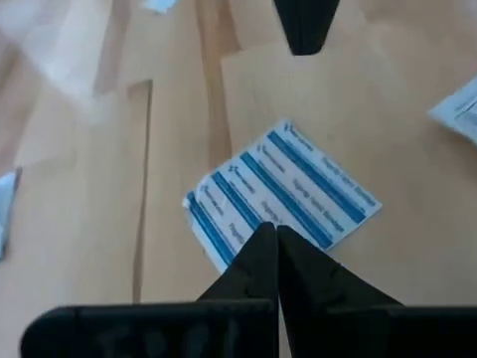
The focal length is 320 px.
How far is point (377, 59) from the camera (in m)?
0.16
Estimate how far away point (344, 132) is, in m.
0.14
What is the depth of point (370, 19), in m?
0.18
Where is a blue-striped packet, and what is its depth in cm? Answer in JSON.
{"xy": [281, 184], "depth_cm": 13.4}
